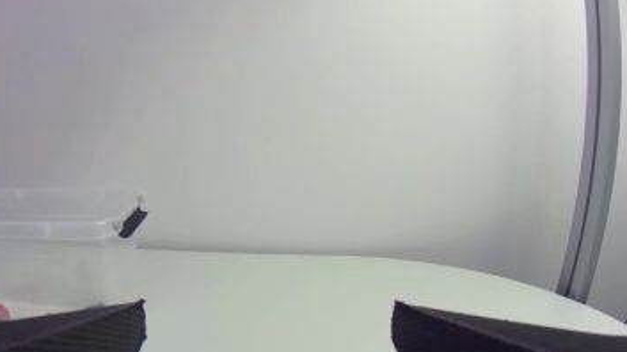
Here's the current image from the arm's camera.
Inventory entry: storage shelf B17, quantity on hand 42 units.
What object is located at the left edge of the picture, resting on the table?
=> It is a clear plastic container with a black piece at its corner.
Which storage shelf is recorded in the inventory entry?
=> The recorded storage shelf is B17.
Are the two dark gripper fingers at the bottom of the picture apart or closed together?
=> The two gripper fingers are apart.
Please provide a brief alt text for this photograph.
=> Clear plastic container on a white surface
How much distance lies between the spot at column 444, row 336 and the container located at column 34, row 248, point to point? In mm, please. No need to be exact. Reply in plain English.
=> The distance is about 414 mm.
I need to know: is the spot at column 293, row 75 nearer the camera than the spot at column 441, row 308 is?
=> No
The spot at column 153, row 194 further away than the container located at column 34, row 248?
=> Yes
